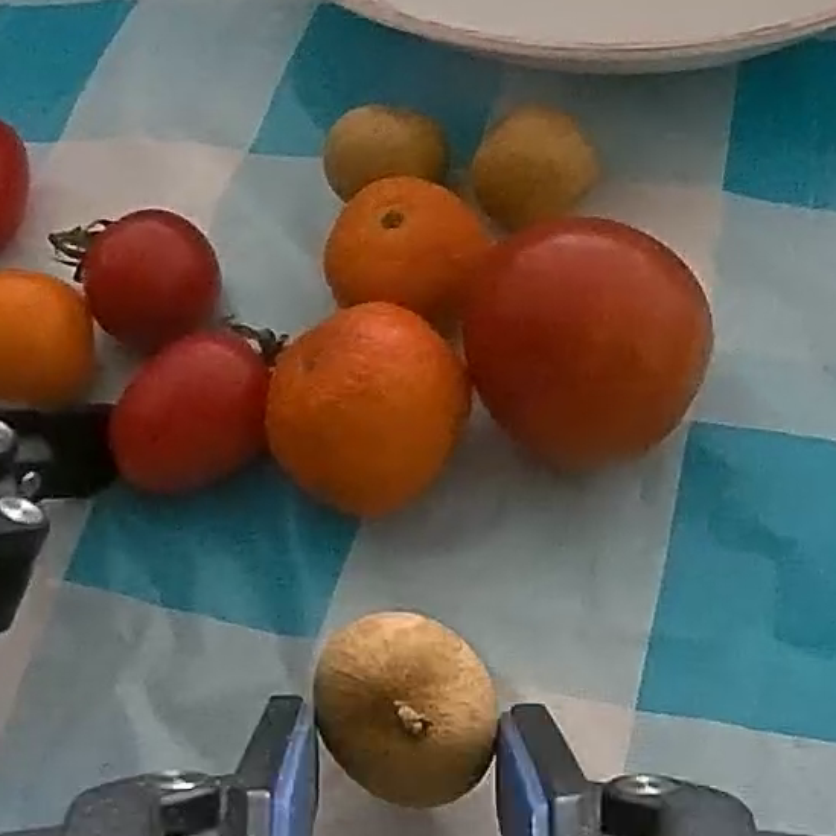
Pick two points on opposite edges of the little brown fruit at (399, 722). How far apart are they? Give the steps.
True span ≈ 2.5 cm
Edges: (384, 801), (421, 616)
Apparent span = √((421 − 384)² + (801 − 616)²) = 189 px
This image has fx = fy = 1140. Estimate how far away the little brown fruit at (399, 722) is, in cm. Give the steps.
Depth = focal length × true span ÷ apparent span = 1140 × 2.5 ÷ 189 = 15.1 cm
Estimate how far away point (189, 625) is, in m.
0.204
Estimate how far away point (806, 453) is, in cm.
19.9
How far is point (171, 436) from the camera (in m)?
0.204
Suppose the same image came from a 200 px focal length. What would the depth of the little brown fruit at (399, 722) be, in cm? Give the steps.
Depth = focal length × true span ÷ apparent span = 200 × 2.5 ÷ 189 = 2.6 cm
